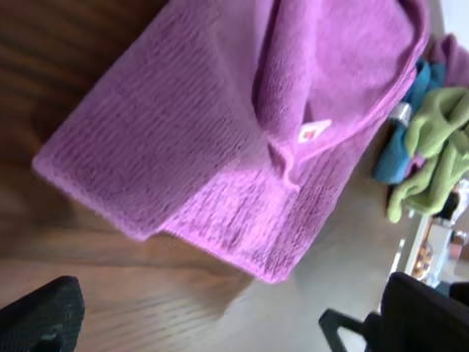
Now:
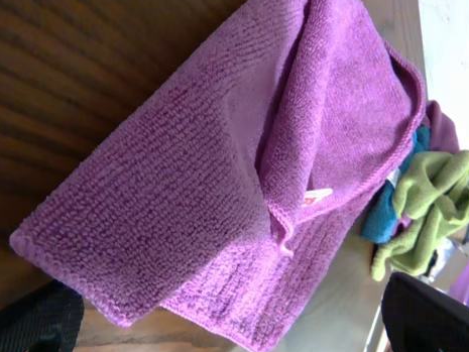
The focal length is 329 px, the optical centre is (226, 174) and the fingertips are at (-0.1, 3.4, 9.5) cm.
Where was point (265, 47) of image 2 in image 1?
out of view
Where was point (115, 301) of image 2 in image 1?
[129, 217]
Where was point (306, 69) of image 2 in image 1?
out of view
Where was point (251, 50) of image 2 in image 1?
out of view
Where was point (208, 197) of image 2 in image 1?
[202, 120]
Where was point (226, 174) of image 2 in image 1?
[218, 99]
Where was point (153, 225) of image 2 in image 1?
[154, 146]
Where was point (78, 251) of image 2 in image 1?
[91, 170]
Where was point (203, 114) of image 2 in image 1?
[191, 43]
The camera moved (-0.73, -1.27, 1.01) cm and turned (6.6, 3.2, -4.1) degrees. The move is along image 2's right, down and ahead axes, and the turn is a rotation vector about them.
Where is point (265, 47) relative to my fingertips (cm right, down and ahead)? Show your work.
Match in image 1: out of view, so can't triangulate
Depth by eye ≈ 12.5 cm
Right of the camera = (x - centre x) × depth / focal length = (265 - 226) × 12.5 / 329 = 1.5 cm
Down from the camera = (y - centre y) × depth / focal length = (47 - 174) × 12.5 / 329 = -4.8 cm
From the fingertips = (right, down, depth) - fingertips = (1.5, -4.8, 12.5) - (-0.1, 3.4, 9.5) = (1.6, -8.2, 3.0) cm
If I closed now, would that point be between the fingertips? no
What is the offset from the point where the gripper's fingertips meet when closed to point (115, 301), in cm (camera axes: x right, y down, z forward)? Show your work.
Match in image 1: (129, 217)
Lens distortion: small
Corrected for the turn = (129, 217) rotated by (-6.6, -3.2, 4.1) degrees = (102, 249)
Disparity in y = 249 - 301 = -52 px
Pixels from centre = 249 - 174 = 75 px
Depth = (focal length × move down - pixels from centre × move ahead) / disparity = (329 × (-1.27) - 75 × 1.01) / (-52) = (-417.83 - 75.75) / (-52) = -493.58 / (-52) = 9.5 cm
Right of the camera = (x - centre x) × depth / focal length = (115 - 226) × 9.5 / 329 = -3.2 cm
Down from the camera = (y - centre y) × depth / focal length = (301 - 174) × 9.5 / 329 = 3.7 cm
From the fingertips = (right, down, depth) - fingertips = (-3.2, 3.7, 9.5) - (-0.1, 3.4, 9.5) = (-3.1, 0.3, 0.0) cm
If I closed now, would that point be between the fingertips? maybe
